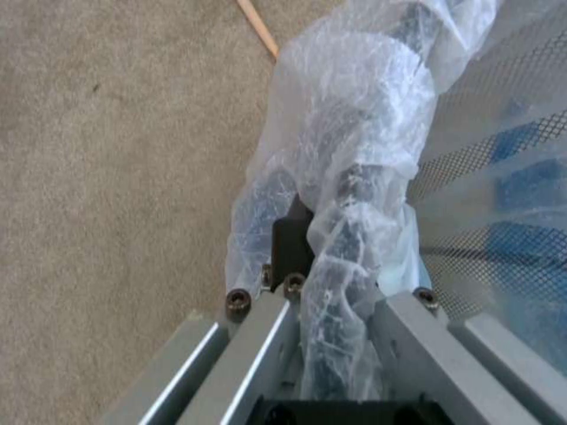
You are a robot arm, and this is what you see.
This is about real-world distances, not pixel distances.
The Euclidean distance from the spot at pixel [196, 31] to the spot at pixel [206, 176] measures 18.2 cm.
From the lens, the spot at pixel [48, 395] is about 32.5 cm away.
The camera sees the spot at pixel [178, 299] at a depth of 37.0 cm.
